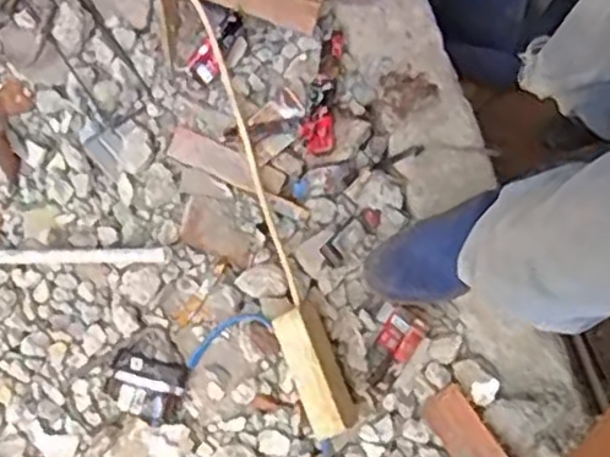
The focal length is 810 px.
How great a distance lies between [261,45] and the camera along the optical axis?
3.763 ft

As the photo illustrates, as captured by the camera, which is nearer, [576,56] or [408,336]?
[576,56]

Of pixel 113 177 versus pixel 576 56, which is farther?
pixel 113 177

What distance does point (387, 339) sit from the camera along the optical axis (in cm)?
103.3

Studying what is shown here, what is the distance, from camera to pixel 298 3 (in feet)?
3.659

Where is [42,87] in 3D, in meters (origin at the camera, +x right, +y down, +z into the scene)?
(-0.356, -0.190, 1.110)

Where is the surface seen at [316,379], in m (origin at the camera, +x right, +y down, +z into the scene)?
(0.014, 0.178, 0.957)

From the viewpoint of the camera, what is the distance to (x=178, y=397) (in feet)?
3.309

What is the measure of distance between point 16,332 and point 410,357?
1.643 ft

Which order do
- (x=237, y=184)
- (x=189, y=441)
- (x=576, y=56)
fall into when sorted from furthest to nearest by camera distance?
1. (x=237, y=184)
2. (x=189, y=441)
3. (x=576, y=56)

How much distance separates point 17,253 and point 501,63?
98.3 cm

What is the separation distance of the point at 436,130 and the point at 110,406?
562 millimetres

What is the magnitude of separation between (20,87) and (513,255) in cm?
77.4

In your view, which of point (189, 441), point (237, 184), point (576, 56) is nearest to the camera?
point (576, 56)

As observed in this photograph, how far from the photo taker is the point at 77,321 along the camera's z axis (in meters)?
1.037

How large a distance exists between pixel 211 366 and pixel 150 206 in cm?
22.7

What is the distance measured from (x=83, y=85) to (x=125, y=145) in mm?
110

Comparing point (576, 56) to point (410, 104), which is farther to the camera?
point (410, 104)

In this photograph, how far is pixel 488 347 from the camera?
1.052m

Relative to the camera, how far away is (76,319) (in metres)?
1.038

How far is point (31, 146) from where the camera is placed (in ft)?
3.577

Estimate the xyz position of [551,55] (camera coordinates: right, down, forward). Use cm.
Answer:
(24.5, -17.1, 81.4)

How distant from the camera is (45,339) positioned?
102.7cm
